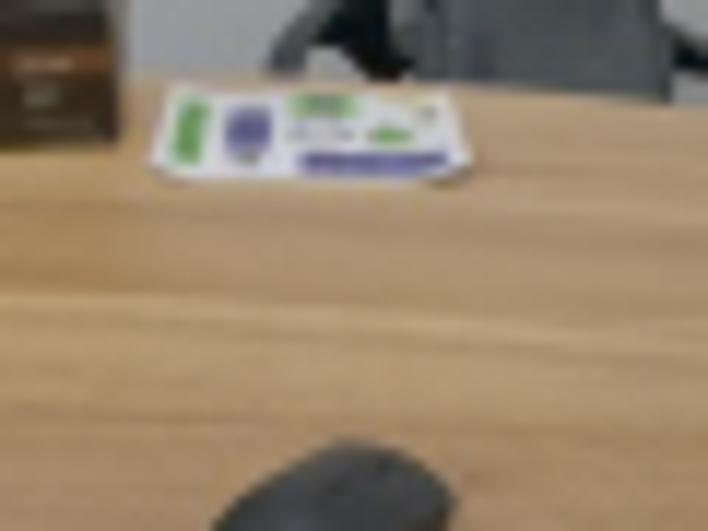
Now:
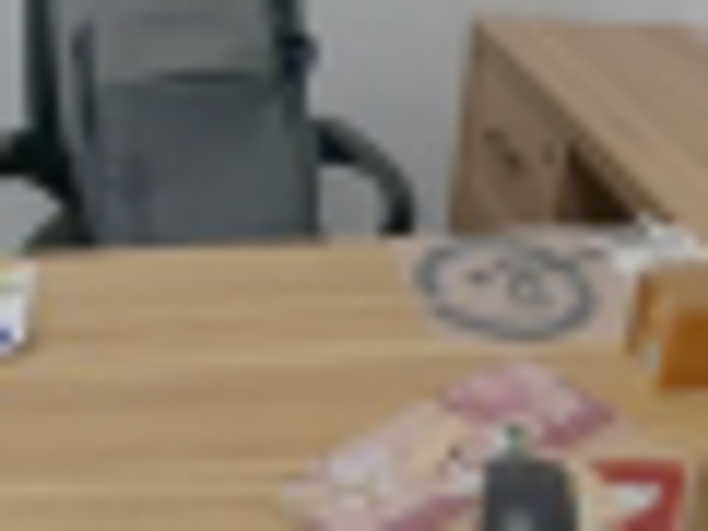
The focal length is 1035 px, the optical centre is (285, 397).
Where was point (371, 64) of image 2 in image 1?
out of view
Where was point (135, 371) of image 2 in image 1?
[606, 215]
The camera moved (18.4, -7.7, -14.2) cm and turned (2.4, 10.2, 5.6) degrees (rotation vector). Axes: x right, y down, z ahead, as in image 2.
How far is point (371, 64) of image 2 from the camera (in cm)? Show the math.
Match in image 1: out of view, so can't triangulate
Depth ≈ 193.0 cm
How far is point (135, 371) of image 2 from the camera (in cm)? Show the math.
Match in image 1: (606, 215)
Lens distortion: too large to triangulate
Depth ≈ 76.1 cm
